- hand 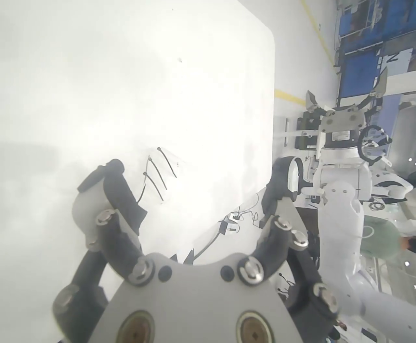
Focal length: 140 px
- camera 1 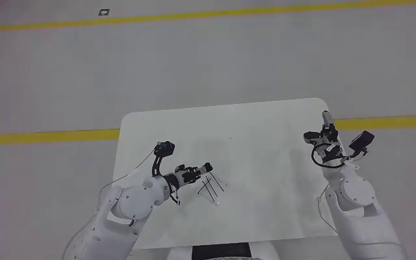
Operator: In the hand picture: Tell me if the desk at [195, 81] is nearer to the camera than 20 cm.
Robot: no
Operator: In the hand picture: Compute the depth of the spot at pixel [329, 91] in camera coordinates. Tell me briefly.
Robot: The spot at pixel [329, 91] sits about 380.7 cm away.
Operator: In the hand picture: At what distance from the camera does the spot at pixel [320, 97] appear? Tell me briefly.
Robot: Roughly 337.6 cm from the viewpoint.
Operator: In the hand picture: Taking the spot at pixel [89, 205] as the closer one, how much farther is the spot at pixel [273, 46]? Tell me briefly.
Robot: The gap is 46.1 cm.
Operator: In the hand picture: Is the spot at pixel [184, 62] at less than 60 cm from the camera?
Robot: yes
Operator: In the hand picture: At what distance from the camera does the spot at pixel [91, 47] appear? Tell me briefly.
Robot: 20.0 cm or so.
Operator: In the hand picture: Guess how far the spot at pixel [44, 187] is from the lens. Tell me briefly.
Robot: I'd estimate 18.6 cm.
